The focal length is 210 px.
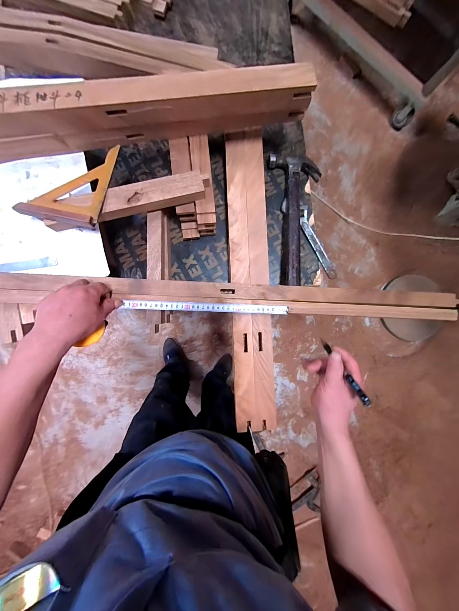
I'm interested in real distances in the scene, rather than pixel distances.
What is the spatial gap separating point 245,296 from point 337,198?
50.59 inches

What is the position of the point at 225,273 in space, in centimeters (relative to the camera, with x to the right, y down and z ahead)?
(-1.2, -8.2, 55.2)

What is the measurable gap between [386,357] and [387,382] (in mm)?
149

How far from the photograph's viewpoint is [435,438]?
1202 millimetres

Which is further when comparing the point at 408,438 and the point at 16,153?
the point at 408,438

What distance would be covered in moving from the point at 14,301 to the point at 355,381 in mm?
609

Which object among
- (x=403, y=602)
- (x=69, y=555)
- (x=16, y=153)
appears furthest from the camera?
(x=16, y=153)

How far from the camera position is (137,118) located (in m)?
0.401

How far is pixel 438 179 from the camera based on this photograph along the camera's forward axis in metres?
1.161

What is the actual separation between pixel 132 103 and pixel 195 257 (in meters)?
0.302

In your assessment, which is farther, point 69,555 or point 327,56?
point 327,56

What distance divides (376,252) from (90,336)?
153.6 centimetres

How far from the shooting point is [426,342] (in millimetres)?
1268

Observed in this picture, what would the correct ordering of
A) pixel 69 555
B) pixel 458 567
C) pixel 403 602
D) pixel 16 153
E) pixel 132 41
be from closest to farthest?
1. pixel 69 555
2. pixel 403 602
3. pixel 16 153
4. pixel 132 41
5. pixel 458 567

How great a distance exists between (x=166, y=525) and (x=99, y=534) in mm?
71

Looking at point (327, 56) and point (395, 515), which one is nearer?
point (395, 515)

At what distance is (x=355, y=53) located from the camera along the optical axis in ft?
4.286

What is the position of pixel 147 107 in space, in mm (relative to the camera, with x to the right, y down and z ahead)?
(-149, -361, 389)

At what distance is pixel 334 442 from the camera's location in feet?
1.086

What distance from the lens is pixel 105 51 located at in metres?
0.500

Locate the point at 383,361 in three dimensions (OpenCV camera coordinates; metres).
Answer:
(0.909, 0.332, 1.265)

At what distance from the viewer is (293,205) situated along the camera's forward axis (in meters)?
0.529

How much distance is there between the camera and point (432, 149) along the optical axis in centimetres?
129.6
